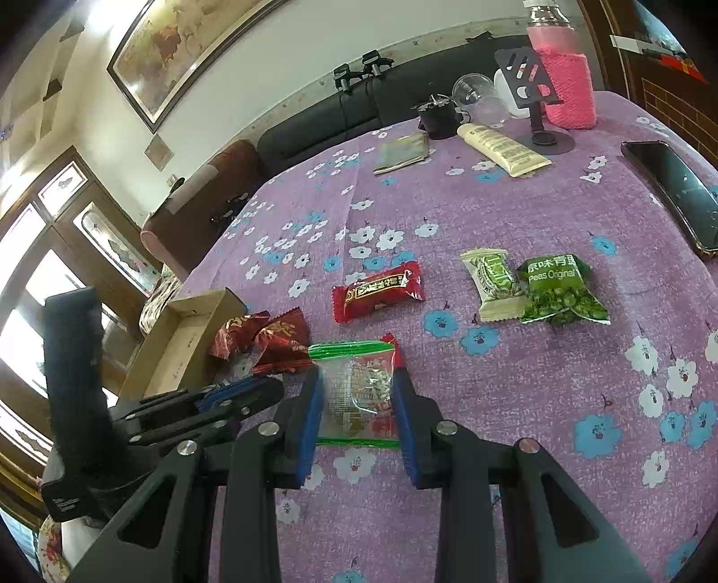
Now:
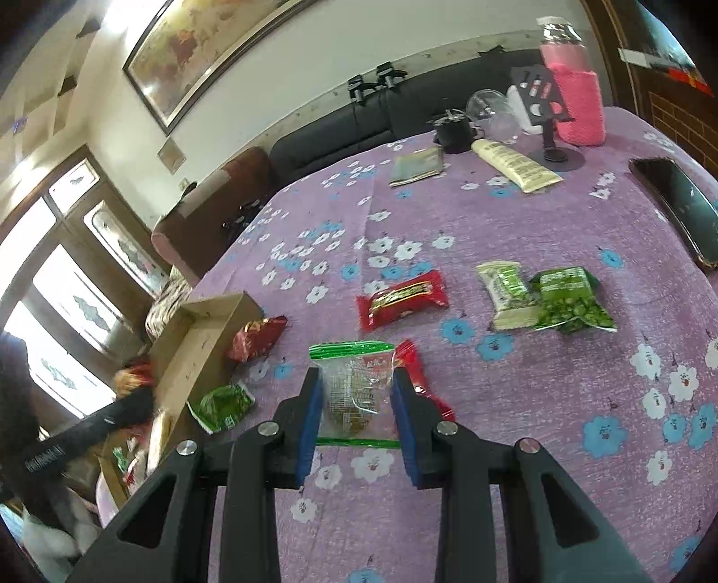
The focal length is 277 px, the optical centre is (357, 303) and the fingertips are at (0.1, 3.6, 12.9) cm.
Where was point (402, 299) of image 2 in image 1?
[376, 291]
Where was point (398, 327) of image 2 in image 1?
[378, 320]
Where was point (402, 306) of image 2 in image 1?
[376, 298]
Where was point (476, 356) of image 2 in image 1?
[460, 350]
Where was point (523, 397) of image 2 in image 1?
[511, 394]
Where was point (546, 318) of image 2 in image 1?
[534, 310]
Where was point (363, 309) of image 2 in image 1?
[338, 301]
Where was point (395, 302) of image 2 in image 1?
[369, 294]
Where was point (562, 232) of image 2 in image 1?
[551, 218]
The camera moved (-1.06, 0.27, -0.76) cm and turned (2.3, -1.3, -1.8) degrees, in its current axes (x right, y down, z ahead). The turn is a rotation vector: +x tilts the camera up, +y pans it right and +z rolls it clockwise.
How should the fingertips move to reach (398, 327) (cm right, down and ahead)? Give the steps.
Match in image 1: (378, 320)
Lens distortion: small
With the camera's turn undone = (378, 320) rotated by (-2.3, 1.3, 1.8) degrees = (384, 332)
Disparity in x = 384 - 398 = -14 px
Pixels from centre = 384 - 357 = 27 px
Depth = (focal length * move right - pixels from centre * move ahead) / disparity = (277 * (-1.06) - 27 * (-0.76)) / (-14) = (-293.62 - (-20.52)) / (-14) = -273.1 / (-14) = 19.5 cm
Right of the camera = (x - centre x) * depth / focal length = (398 - 357) * 19.5 / 277 = 2.9 cm
Down from the camera = (y - centre y) * depth / focal length = (327 - 303) * 19.5 / 277 = 1.7 cm
From the fingertips = (right, down, depth) - fingertips = (2.9, 1.7, 19.5) - (0.1, 3.6, 12.9) = (2.8, -1.9, 6.6) cm
Would closing now pinch that exact spot? no
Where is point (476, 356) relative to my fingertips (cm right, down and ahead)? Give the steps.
Match in image 1: (460, 350)
Lens distortion: too large to triangulate
Depth by eye: about 15.8 cm
Right of the camera: about 7.3 cm
Down from the camera: about 3.3 cm
From the fingertips = (right, down, depth) - fingertips = (7.3, 3.3, 15.8) - (0.1, 3.6, 12.9) = (7.2, -0.3, 2.9) cm
Would closing now pinch that exact spot? no
